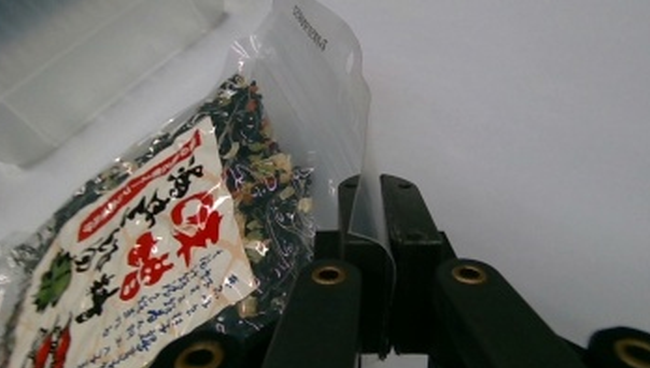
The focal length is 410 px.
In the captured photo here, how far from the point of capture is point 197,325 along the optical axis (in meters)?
0.15

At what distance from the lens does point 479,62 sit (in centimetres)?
23.1

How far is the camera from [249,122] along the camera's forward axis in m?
0.20

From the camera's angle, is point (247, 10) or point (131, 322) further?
point (247, 10)

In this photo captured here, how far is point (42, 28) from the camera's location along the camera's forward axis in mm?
376

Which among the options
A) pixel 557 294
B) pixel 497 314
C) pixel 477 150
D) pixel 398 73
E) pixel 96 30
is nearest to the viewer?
pixel 497 314

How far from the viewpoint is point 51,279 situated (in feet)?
0.66

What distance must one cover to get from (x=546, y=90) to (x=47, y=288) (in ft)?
0.87

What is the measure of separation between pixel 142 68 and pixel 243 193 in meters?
0.20

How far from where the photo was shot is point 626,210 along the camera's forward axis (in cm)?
15.5

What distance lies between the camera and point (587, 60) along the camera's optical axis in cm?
20.7

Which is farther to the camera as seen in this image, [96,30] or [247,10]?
[247,10]

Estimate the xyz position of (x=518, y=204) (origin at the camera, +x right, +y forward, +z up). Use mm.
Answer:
(83, 170, -9)

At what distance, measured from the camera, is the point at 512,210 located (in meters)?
0.17

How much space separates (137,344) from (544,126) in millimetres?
199

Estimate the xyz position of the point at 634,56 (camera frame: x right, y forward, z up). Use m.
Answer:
(0.159, 0.200, 0.065)

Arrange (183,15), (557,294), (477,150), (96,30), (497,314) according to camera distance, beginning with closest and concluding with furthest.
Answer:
(497,314) < (557,294) < (477,150) < (96,30) < (183,15)

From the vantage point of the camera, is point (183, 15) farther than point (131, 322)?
Yes

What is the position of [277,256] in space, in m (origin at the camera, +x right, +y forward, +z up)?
(-0.019, 0.164, -0.029)

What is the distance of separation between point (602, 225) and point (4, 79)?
0.47 meters

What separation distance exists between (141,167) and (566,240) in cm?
20.5

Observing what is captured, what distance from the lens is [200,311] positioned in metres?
0.15

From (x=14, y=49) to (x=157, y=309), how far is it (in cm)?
34.1
